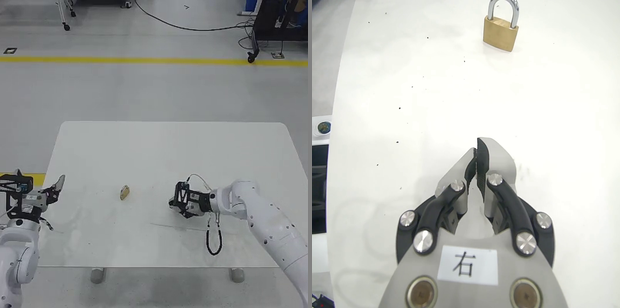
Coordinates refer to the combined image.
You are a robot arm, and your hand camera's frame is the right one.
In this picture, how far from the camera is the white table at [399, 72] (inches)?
7.2 inches
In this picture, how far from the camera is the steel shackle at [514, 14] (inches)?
5.6 inches
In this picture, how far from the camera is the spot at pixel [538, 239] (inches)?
2.4 inches
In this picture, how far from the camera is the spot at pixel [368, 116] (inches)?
6.9 inches
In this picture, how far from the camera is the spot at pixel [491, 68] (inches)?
6.9 inches
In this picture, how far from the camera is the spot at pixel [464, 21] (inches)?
7.7 inches
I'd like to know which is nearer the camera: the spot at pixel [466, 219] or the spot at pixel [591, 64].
The spot at pixel [466, 219]
